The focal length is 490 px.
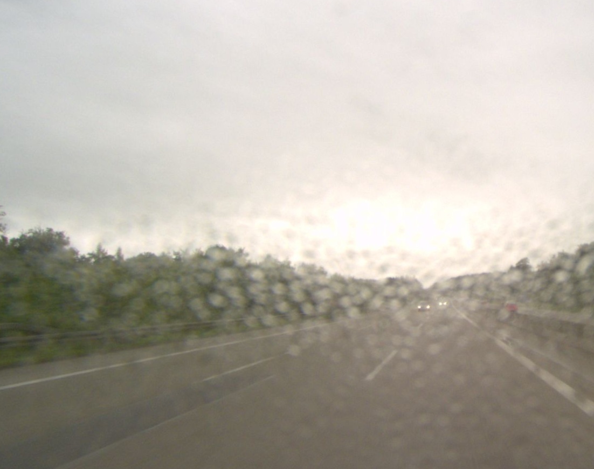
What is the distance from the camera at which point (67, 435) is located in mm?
7506

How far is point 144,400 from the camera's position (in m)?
9.88

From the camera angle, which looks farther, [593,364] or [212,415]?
[593,364]

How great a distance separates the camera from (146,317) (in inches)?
1201

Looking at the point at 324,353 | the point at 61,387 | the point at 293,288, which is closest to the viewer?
the point at 61,387

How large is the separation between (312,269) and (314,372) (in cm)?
5207

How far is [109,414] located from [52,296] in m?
22.3

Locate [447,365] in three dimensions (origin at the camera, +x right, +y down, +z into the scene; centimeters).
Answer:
(368, 319, 1129)

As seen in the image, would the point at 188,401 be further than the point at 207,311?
No

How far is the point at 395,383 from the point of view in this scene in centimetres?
973

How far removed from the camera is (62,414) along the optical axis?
360 inches

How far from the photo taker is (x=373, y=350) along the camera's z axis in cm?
1637

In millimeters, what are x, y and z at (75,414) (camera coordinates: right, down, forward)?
(-3373, 2974, 8923)

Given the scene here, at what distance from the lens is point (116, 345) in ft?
70.1

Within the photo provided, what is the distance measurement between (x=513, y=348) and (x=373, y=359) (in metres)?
4.62

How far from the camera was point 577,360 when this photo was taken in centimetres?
1096

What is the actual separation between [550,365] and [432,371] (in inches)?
114

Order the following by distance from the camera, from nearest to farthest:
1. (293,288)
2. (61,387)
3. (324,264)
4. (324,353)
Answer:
(61,387), (324,353), (293,288), (324,264)

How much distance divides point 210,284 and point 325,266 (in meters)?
25.5

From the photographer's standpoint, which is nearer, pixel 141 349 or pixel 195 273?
pixel 141 349

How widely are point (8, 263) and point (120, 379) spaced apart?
23.6 m

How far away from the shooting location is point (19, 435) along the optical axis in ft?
25.1

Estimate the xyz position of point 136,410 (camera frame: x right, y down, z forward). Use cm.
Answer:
(-251, 297, 891)
